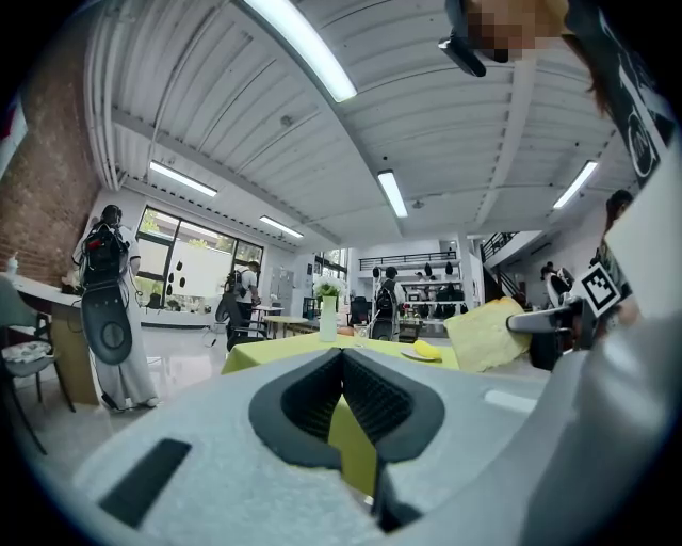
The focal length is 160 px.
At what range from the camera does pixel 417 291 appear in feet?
11.057

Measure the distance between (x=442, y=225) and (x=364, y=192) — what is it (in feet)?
7.592

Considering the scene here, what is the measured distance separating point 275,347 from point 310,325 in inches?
172.75

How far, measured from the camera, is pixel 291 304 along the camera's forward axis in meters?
5.174

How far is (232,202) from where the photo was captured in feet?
10.039

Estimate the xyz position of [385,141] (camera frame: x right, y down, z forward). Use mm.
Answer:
(558, -1622, 1669)

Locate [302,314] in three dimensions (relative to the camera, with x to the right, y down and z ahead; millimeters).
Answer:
(-1361, 1548, 5472)

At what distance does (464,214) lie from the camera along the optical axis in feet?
9.943

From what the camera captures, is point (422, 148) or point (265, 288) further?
point (265, 288)

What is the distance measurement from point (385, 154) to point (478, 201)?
7.313 ft

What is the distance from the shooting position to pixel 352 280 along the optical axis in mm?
6185

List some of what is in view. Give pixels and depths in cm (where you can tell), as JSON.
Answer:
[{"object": "vase", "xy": [328, 317], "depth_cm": 80.5}, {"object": "bread", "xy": [485, 333]}]

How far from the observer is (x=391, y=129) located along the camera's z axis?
4.889 feet

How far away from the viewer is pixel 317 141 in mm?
1731

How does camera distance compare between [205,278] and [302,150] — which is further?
[205,278]

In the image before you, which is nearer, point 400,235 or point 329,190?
point 329,190

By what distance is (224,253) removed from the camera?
401.3 centimetres

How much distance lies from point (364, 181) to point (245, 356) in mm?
2738
